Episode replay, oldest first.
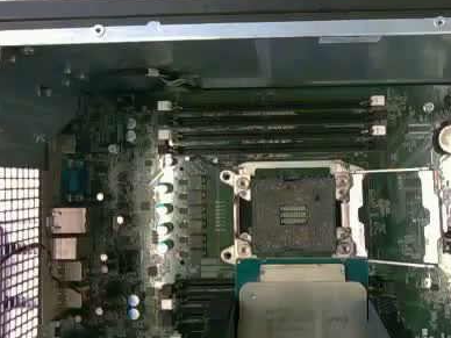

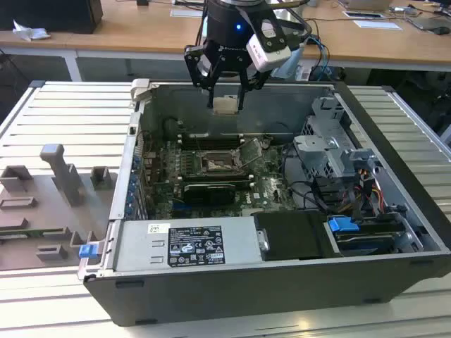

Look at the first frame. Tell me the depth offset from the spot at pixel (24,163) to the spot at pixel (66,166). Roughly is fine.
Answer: 47mm
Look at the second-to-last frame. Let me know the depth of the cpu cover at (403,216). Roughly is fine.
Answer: 317mm
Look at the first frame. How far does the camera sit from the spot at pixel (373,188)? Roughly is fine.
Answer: 320mm
